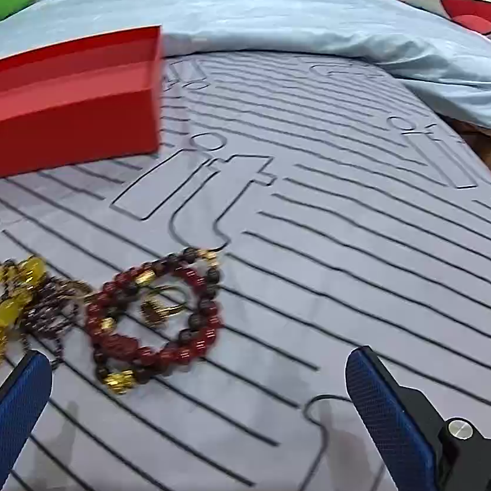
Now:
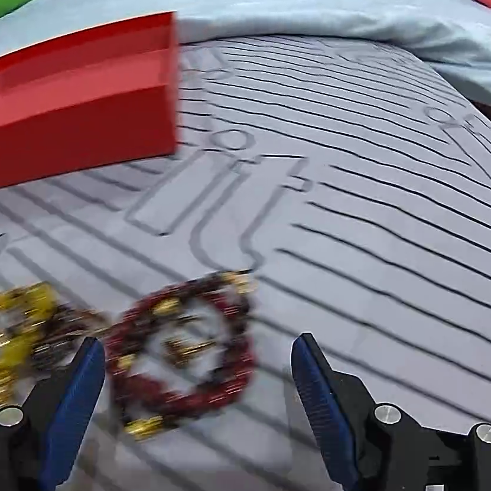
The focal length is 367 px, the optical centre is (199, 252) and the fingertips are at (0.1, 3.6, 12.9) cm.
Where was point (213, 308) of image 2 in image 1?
[186, 280]
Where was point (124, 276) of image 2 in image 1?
[108, 253]
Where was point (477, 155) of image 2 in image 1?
[435, 157]
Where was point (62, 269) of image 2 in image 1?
[51, 247]
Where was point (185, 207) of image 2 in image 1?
[164, 197]
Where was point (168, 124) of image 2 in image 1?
[151, 125]
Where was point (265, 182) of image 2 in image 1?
[236, 178]
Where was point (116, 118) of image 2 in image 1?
[104, 118]
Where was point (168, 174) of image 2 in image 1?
[149, 169]
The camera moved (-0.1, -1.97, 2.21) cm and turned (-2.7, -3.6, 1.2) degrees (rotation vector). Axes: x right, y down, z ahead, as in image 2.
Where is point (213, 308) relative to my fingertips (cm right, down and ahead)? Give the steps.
In image 1: (186, 280)
Lens distortion: small
Corrected for the turn = (186, 280) rotated by (2.7, 3.6, -1.2) degrees = (209, 263)
Shift in y = 263 − 308 = -45 px
Pixels from centre = 263 − 252 = 11 px
Depth = (focal length × move down − pixels from centre × move ahead) ÷ shift = (367 × (-1.97) − 11 × 2.21) ÷ (-45) = (-722.99 − 24.31) ÷ (-45) = -747.3 ÷ (-45) = 16.6 cm
Right of the camera = (x − centre x) × depth ÷ focal length = (213 − 199) × 16.6 ÷ 367 = 0.6 cm
Down from the camera = (y − centre y) × depth ÷ focal length = (308 − 252) × 16.6 ÷ 367 = 2.5 cm
From the fingertips = (right, down, depth) − fingertips = (0.6, 2.5, 16.6) − (0.1, 3.6, 12.9) = (0.5, -1.1, 3.7) cm
Is that point where the fingertips would close? no
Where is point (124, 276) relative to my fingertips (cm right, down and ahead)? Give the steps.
In image 1: (108, 253)
Lens distortion: small
Corrected for the turn = (108, 253) rotated by (2.7, 3.6, -1.2) degrees = (132, 237)
Shift in y = 237 − 276 = -39 px
Pixels from centre = 237 − 252 = -15 px
Depth = (focal length × move down − pixels from centre × move ahead) ÷ shift = (367 × (-1.97) − (-15) × 2.21) ÷ (-39) = (-722.99 − (-33.15)) ÷ (-39) = -689.84 ÷ (-39) = 17.7 cm
Right of the camera = (x − centre x) × depth ÷ focal length = (124 − 199) × 17.7 ÷ 367 = -3.6 cm
Down from the camera = (y − centre y) × depth ÷ focal length = (276 − 252) × 17.7 ÷ 367 = 1.2 cm
From the fingertips = (right, down, depth) − fingertips = (-3.6, 1.2, 17.7) − (0.1, 3.6, 12.9) = (-3.7, -2.4, 4.8) cm
Is that point where the fingertips would close? no
